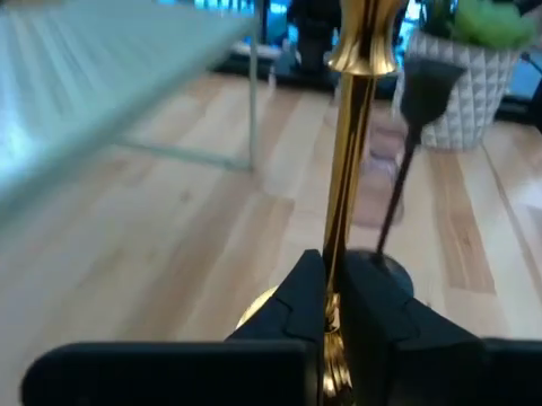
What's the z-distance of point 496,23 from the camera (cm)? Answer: 37.3 centimeters
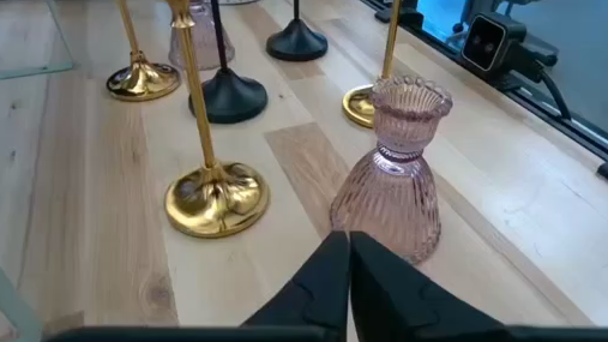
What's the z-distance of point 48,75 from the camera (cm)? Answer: 39.6 centimeters
